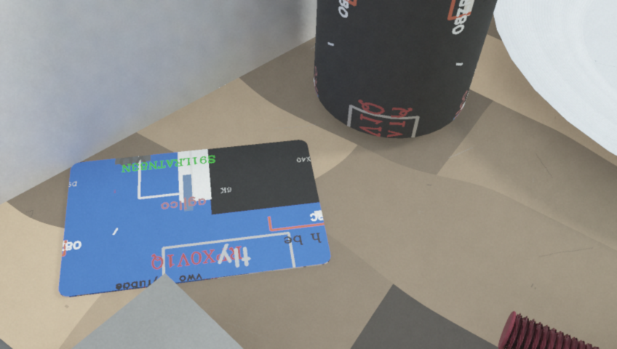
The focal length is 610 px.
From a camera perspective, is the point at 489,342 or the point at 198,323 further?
the point at 489,342

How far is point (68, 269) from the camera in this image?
0.195 m

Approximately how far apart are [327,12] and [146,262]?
0.100 meters

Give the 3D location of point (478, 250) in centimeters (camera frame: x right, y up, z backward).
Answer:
(5.6, -2.5, -20.4)

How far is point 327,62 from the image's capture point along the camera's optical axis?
0.218 meters

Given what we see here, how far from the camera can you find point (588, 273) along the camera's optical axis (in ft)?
0.656

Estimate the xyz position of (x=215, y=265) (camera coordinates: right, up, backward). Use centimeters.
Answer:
(-3.0, -2.9, -19.8)

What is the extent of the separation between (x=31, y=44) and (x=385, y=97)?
0.113 metres

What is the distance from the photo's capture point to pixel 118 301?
7.47 inches

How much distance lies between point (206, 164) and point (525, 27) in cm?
14.3

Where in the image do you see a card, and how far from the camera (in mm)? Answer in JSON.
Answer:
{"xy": [190, 217], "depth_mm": 209}

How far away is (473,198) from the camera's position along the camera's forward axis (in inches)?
8.57

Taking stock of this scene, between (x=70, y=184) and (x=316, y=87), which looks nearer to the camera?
(x=70, y=184)

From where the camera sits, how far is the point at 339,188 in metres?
0.219

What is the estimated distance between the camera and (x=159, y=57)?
0.217 meters

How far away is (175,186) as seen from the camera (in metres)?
0.217

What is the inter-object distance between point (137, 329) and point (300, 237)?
6.8cm

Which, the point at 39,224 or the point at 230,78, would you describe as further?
the point at 230,78
